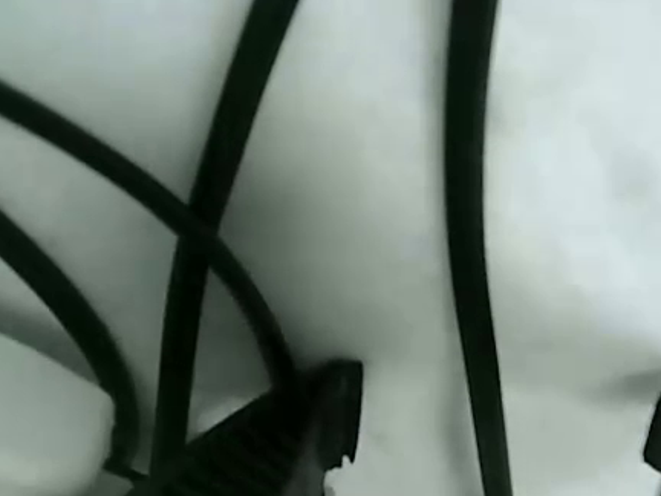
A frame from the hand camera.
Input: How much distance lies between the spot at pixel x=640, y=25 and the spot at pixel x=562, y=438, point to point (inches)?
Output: 3.1 inches or so.
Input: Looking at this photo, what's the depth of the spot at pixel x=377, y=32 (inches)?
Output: It's 3.5 inches away.
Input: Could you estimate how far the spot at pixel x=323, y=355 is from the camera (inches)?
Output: Somewhere near 4.9 inches.
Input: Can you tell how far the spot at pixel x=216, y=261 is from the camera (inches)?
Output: It's 4.4 inches away.
